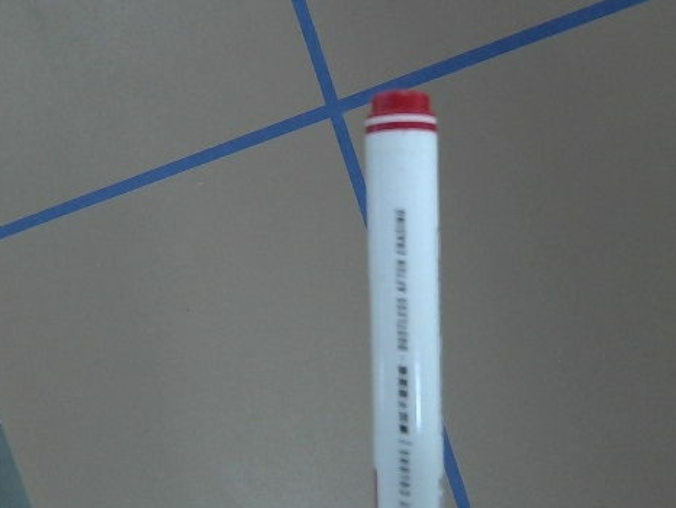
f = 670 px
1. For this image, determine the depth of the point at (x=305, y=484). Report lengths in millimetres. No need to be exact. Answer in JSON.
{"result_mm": 558}
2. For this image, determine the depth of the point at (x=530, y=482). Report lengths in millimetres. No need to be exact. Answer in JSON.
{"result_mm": 504}
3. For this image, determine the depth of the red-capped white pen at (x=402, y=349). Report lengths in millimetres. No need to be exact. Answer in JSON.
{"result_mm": 130}
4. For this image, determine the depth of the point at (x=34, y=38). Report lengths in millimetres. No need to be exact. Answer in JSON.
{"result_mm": 559}
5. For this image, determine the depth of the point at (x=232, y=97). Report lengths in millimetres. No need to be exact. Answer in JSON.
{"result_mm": 519}
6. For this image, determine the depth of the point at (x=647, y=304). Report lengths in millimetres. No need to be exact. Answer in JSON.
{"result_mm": 459}
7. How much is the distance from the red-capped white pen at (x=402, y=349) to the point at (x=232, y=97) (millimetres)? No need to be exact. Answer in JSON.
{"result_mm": 423}
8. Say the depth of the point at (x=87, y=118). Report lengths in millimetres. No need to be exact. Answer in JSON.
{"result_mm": 557}
